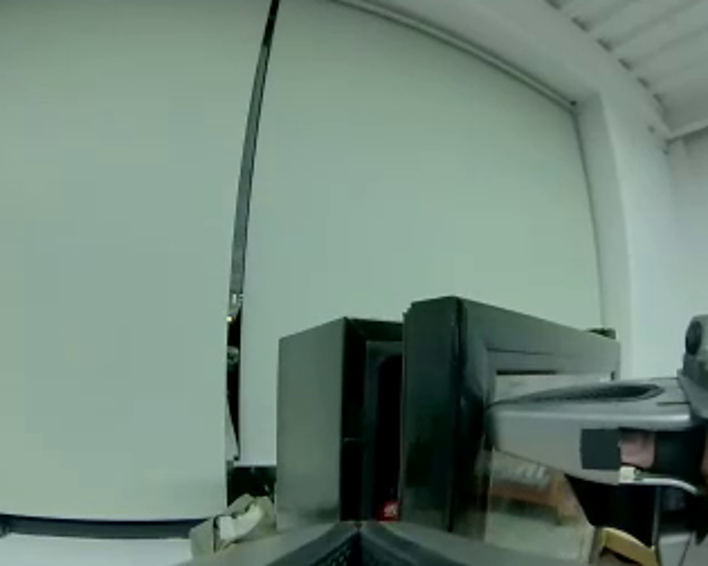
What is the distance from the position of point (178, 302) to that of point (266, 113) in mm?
716

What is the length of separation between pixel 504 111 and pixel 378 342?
1.773 metres

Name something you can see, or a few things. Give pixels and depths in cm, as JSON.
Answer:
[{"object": "fridge", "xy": [419, 427], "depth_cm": 17.5}]

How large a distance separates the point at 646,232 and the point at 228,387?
7.321ft

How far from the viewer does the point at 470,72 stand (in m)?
1.582

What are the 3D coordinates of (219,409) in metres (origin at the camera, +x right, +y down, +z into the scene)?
(-0.399, 0.360, 0.901)

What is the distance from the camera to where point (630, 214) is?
5.157 ft

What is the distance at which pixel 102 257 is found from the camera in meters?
0.863

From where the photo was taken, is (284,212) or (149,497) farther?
(284,212)

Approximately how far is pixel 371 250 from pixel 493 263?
54.1cm

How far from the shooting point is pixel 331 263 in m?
1.137

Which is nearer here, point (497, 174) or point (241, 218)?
point (241, 218)

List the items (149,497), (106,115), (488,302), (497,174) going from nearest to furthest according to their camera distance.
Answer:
1. (149,497)
2. (106,115)
3. (488,302)
4. (497,174)

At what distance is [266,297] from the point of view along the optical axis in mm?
1046

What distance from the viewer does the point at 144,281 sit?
896mm

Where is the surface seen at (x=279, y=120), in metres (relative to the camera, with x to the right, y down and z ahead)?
(-0.255, -0.580, 1.171)

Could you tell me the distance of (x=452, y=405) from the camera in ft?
0.534

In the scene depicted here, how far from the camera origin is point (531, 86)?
5.758 ft
